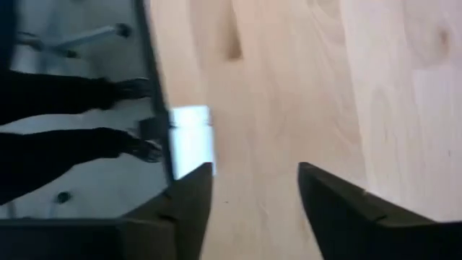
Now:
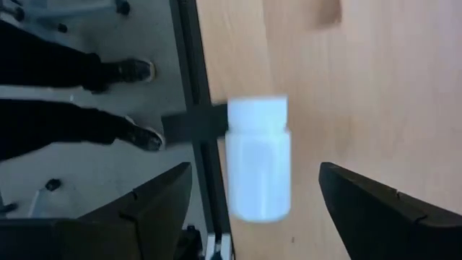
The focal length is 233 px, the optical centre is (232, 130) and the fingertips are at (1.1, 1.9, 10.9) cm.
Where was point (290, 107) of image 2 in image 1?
[212, 113]
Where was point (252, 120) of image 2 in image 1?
[189, 121]
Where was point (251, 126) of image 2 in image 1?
[189, 123]
